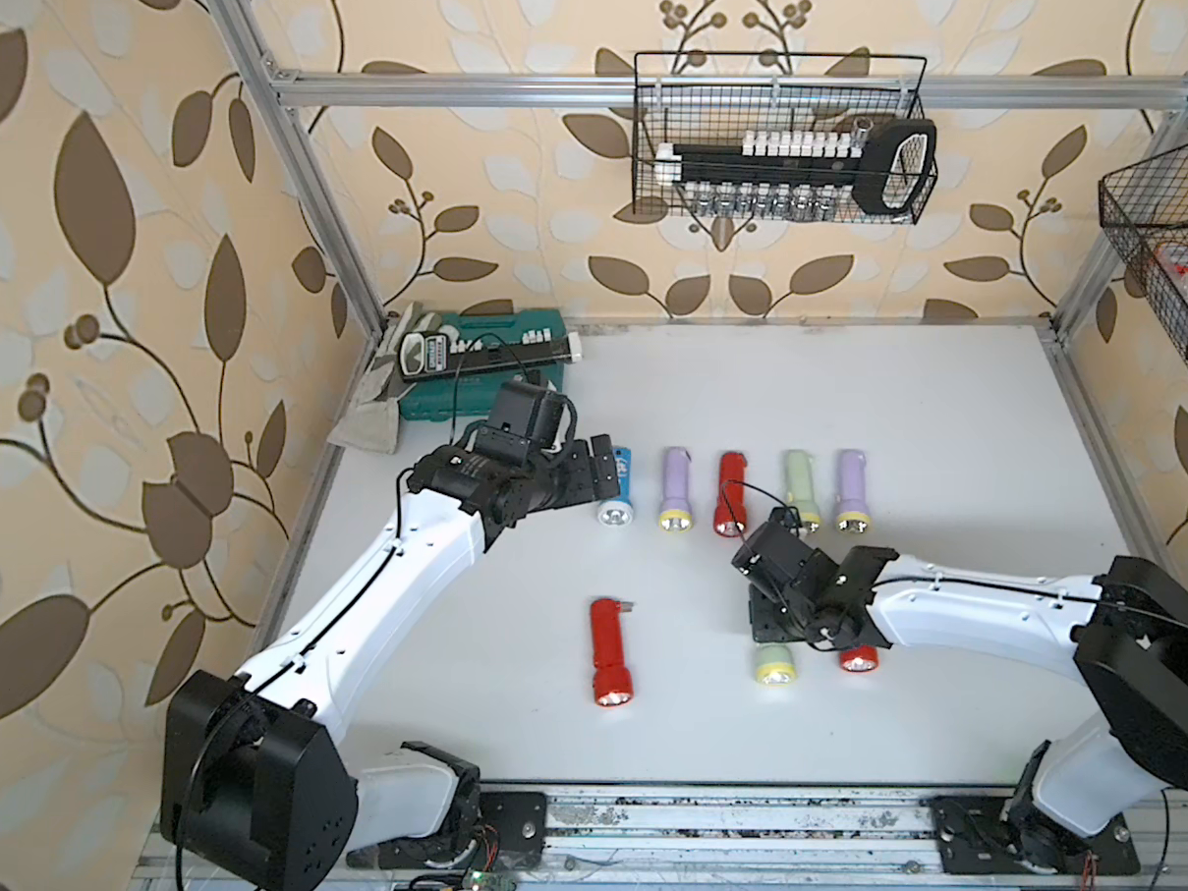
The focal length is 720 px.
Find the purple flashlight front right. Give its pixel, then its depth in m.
(852, 516), 0.961 m
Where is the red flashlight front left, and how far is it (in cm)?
(613, 683), 82.4 cm
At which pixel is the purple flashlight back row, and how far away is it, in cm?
(676, 516), 96.8 cm
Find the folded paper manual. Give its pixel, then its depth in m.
(372, 424), 1.093 m
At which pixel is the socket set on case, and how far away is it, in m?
(418, 356), 1.096 m
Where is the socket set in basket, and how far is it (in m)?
(887, 166), 0.848 m
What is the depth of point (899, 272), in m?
1.184
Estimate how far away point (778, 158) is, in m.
0.838
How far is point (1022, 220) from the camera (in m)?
1.104
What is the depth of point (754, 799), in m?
0.784
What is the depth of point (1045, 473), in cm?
102.6
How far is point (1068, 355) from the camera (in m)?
1.244
